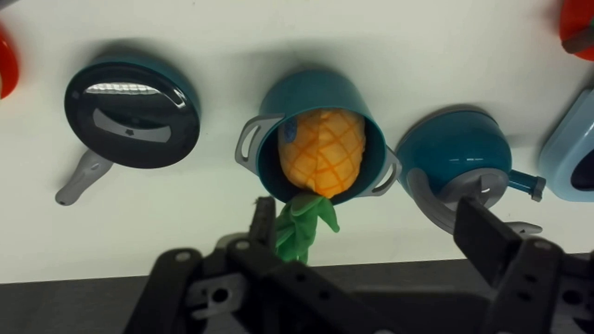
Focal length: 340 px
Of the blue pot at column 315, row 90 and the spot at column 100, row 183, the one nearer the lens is the blue pot at column 315, row 90.
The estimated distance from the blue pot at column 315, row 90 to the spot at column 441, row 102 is 16.1 centimetres.
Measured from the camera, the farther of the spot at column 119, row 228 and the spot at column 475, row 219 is the spot at column 119, row 228.
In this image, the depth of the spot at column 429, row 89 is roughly 35.1 centimetres.
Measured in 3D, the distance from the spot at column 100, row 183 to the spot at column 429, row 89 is 37.5 centimetres.
